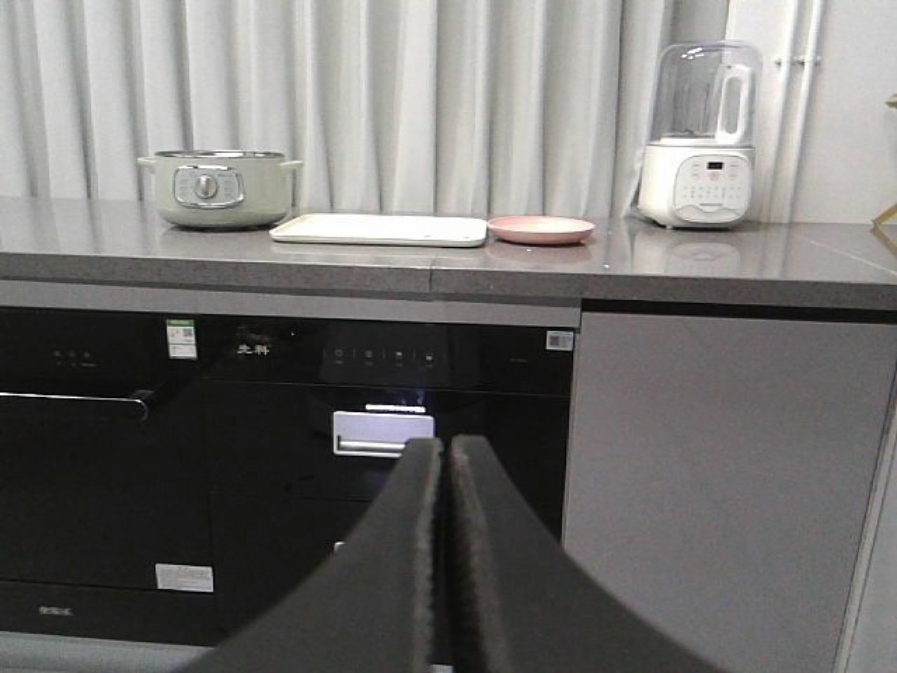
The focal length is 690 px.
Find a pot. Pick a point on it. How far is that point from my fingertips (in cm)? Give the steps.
Where the fingertips would meet: pixel (446, 490), depth: about 12.0 cm
Pot: pixel (229, 188), depth: about 125.6 cm
Ahead = object depth - fingertip depth = 125.6 - 12.0 = 113.6 cm
Right of the fingertips: about -39.1 cm
Down from the fingertips: about -26.2 cm
Distance = sqrt(ahead^2 + right^2 + down^2) = sqrt(113.6^2 + (-39.1)^2 + (-26.2)^2) = 123.0 cm
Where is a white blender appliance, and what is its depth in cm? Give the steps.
Location: (698, 153)
Edges: (692, 228), (706, 43)
Size in pixels = sqrt((706 - 692)^2 + (228 - 43)^2) = 186 px
True size: about 36.4 cm
Depth = focal length * true size / size in pixels = 690 * 36.4 / 186 = 135.0 cm
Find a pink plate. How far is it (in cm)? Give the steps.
Location: (506, 230)
Edges: (491, 230), (592, 230)
Size in pixels = 592 - 491 = 101 px
True size: about 17.8 cm
Depth = focal length * true size / size in pixels = 690 * 17.8 / 101 = 121.6 cm
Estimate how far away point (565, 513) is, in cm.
114.4
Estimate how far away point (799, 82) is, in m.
1.50
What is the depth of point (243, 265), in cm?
105.5
